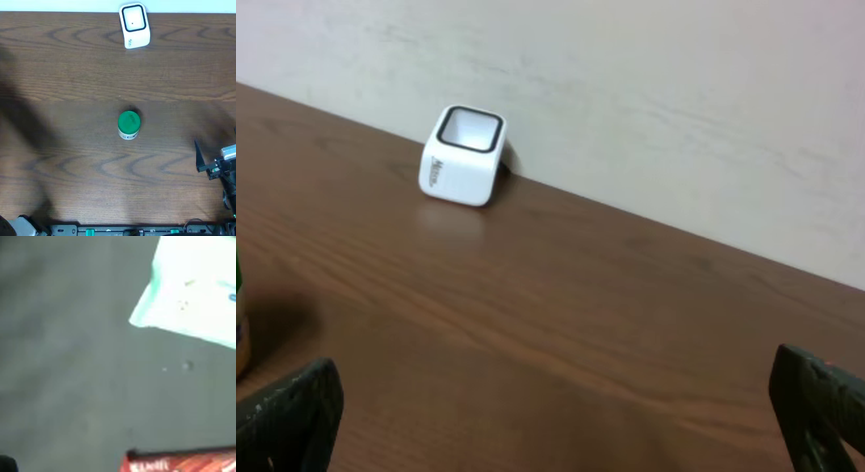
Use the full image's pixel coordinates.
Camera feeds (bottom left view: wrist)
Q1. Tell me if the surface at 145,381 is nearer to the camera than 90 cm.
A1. Yes

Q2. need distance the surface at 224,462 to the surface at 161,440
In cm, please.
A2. 4.6 cm

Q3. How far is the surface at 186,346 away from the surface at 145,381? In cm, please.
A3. 3.7 cm

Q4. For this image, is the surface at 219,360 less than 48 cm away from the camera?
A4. Yes

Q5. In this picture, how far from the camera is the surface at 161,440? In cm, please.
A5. 35.5 cm

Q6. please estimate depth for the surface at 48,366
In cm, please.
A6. 35.9 cm

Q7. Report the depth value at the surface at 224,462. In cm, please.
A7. 33.8 cm

